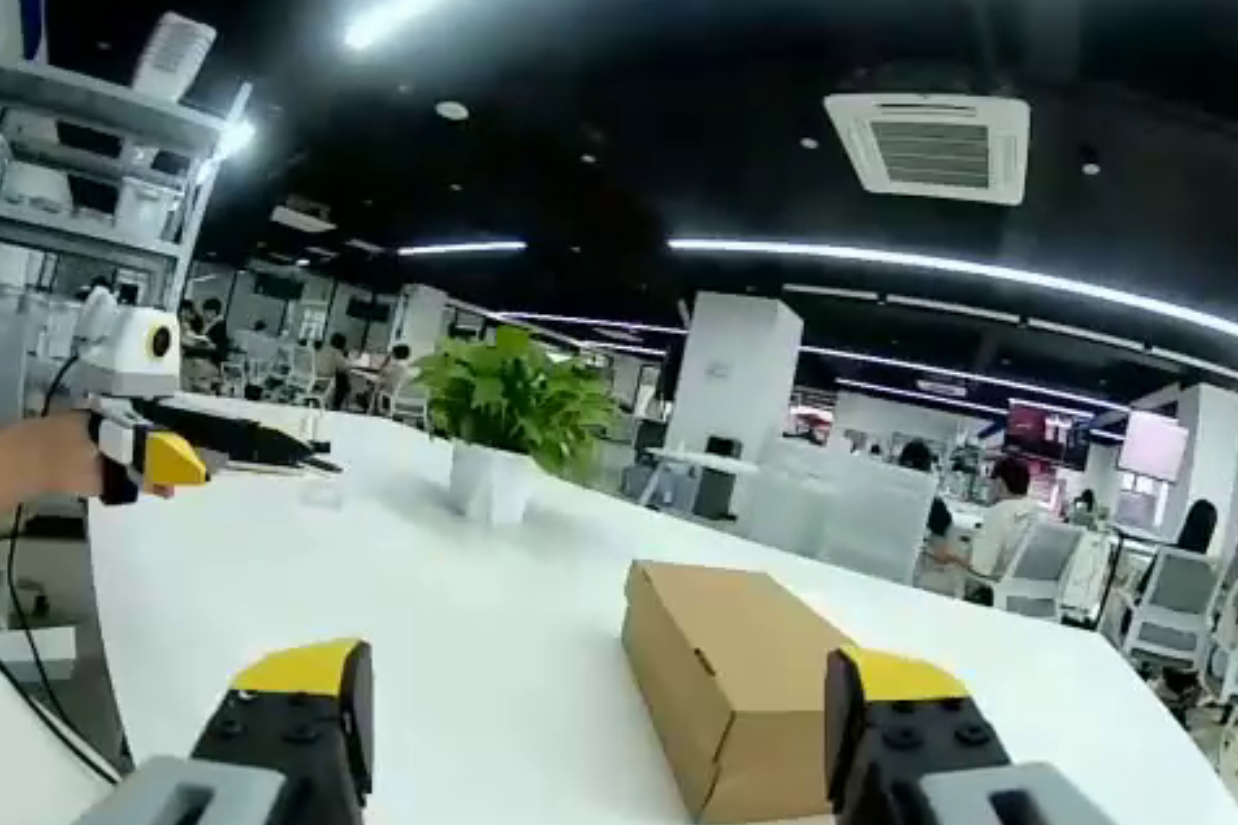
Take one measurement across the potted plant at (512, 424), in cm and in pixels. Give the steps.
Real size ≈ 27.0 cm
Edges: (454, 439), (610, 399)
Size in pixels = √((610 - 454)² + (439 - 399)²) = 161 px
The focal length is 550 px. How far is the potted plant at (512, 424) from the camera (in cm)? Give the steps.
Distance from the camera = focal length · real size / size in pixels = 550 · 27.0 / 161 = 92.2 cm
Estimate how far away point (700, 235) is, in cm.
415.0
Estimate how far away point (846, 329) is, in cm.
501.9
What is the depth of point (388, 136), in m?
3.412
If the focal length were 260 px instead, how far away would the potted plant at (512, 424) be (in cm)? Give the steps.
Distance from the camera = focal length · real size / size in pixels = 260 · 27.0 / 161 = 43.6 cm
